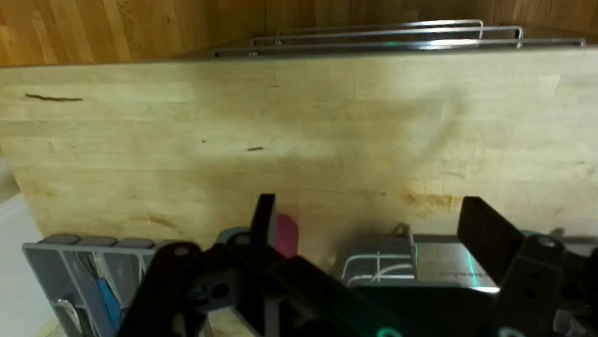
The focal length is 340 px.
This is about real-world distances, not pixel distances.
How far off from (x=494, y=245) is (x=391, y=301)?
0.214ft

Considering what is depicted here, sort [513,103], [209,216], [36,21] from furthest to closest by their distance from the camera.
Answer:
[36,21], [209,216], [513,103]

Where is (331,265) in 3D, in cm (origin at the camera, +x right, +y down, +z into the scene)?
(4.1, 13.4, 48.1)

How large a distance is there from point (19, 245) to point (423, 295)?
7.008ft

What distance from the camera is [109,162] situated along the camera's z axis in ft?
1.52

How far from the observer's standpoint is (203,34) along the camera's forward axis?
1266 millimetres

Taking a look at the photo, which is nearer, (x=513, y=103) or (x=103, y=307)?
(x=513, y=103)

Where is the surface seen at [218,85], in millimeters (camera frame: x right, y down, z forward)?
(-94, -96, 390)

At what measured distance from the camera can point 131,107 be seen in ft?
1.38

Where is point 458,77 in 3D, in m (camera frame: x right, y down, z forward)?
(0.157, -0.092, 0.345)

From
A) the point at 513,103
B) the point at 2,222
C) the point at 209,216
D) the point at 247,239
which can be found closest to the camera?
the point at 247,239

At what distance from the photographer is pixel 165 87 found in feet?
1.32

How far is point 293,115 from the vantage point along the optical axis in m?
0.39

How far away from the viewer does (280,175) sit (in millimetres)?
429

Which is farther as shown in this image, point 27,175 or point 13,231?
point 13,231

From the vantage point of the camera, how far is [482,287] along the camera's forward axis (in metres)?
0.31

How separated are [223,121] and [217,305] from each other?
1.042 feet

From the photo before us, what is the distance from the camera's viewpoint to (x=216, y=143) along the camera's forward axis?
1.390 feet

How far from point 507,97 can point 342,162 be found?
0.18 m

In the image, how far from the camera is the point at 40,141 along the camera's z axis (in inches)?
18.43

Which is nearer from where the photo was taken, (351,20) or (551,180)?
(551,180)

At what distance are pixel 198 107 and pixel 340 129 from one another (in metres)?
0.17

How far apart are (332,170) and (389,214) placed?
3.62 inches
